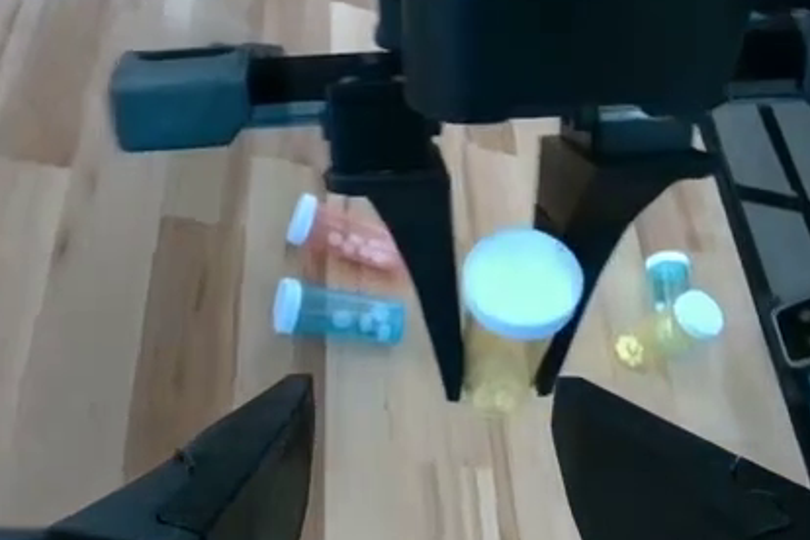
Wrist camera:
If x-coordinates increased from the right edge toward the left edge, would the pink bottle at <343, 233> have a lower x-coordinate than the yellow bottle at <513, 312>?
no
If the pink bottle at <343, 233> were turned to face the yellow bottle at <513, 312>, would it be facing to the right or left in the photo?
right
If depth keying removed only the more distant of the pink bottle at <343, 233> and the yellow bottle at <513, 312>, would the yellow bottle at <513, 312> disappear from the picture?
no
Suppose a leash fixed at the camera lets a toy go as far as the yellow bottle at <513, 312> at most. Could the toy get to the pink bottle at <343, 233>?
no
